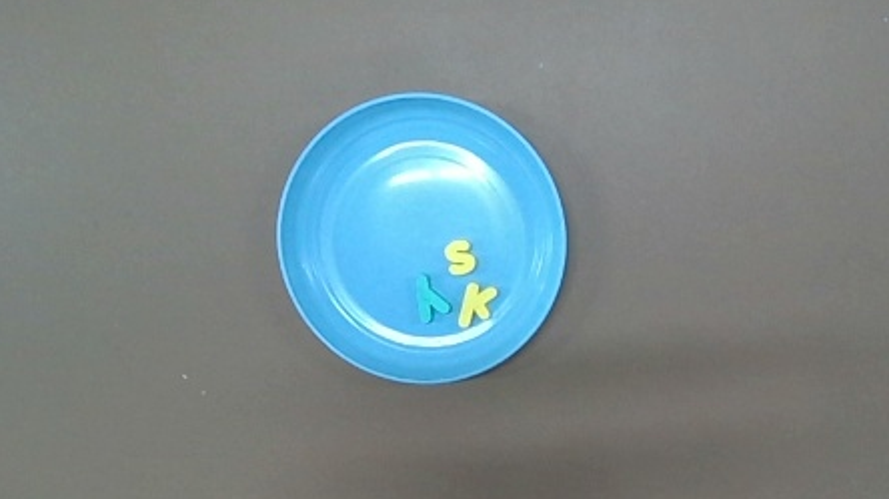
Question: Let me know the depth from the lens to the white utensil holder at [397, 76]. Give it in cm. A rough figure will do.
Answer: No white utensil holder visible.

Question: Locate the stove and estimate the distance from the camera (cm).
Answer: Not in this picture.

